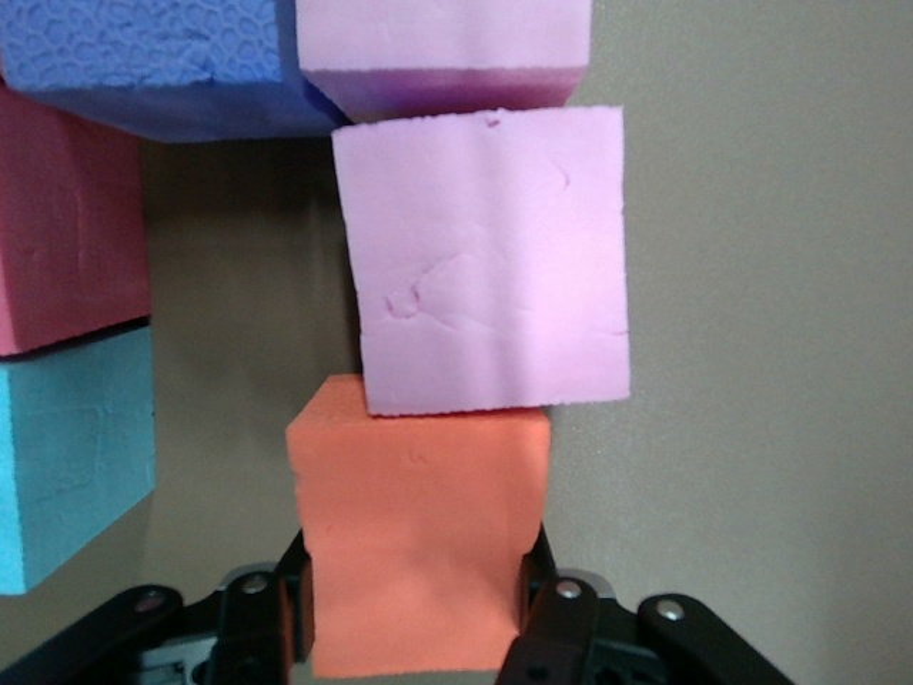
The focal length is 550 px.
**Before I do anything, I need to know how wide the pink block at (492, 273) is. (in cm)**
~5.8 centimeters

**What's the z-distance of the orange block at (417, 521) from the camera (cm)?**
~12.4 centimeters

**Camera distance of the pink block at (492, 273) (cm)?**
~11.7 centimeters

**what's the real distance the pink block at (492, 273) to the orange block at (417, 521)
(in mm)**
~58 millimeters

